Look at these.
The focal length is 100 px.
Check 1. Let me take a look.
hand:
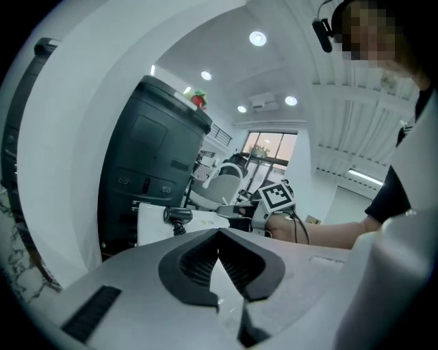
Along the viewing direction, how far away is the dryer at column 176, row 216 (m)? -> About 0.40 metres
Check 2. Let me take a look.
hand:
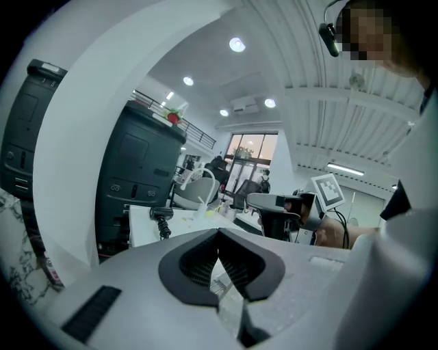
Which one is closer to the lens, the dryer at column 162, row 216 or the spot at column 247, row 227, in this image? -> The dryer at column 162, row 216
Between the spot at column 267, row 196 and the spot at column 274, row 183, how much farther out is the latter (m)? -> About 4.27 metres
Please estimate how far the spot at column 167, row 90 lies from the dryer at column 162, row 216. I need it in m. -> About 6.38 metres
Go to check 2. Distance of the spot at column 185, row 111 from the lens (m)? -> About 5.27 metres
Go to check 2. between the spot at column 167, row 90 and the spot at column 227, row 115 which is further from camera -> The spot at column 227, row 115
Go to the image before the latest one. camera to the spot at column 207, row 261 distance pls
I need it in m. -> About 0.08 metres
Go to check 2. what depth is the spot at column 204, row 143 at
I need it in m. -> About 6.84 metres
